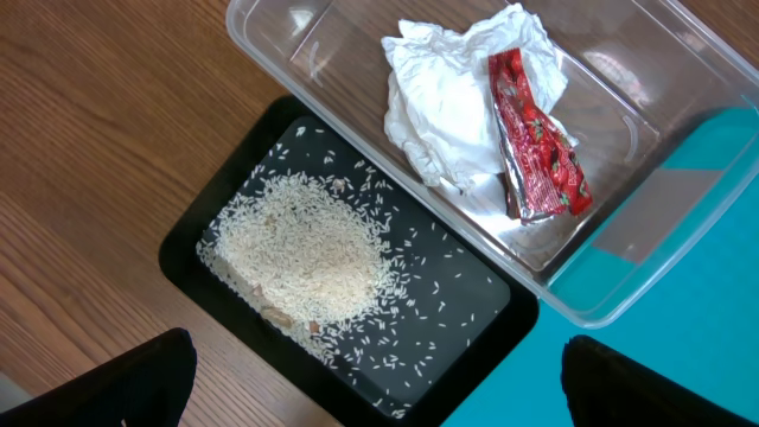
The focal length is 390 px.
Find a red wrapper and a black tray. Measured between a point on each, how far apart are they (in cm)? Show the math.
Red wrapper: pixel (540, 141), depth ≈ 28.5 cm
Black tray: pixel (184, 252), depth ≈ 34.3 cm
Gap across the image ≈ 30.6 cm
Depth gap = 34.3 − 28.5 = 5.8 cm
Straight-line distance = √(gap across the image² + depth gap²) = √(30.6² + 5.8²) = 31.1 cm
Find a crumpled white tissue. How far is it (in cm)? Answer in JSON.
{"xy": [451, 107], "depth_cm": 29.9}
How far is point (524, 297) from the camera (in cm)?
33.4
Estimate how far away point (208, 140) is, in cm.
34.5
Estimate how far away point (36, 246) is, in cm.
36.1
